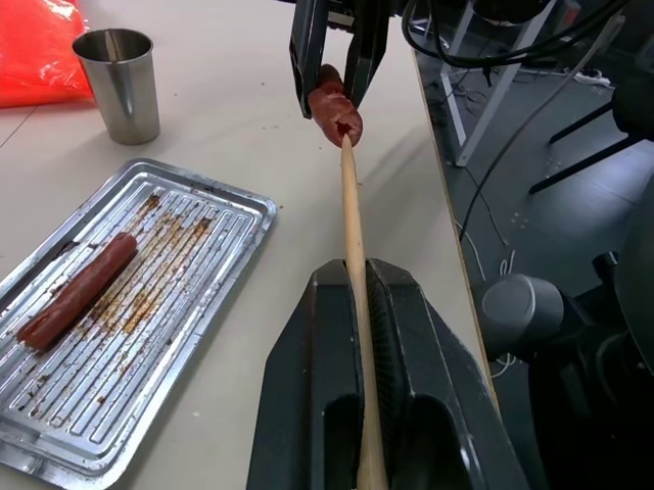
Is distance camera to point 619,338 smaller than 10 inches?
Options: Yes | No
No
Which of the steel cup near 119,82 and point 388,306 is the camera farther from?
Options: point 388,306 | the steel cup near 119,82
the steel cup near 119,82
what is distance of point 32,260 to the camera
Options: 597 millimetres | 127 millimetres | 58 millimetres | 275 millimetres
275 millimetres
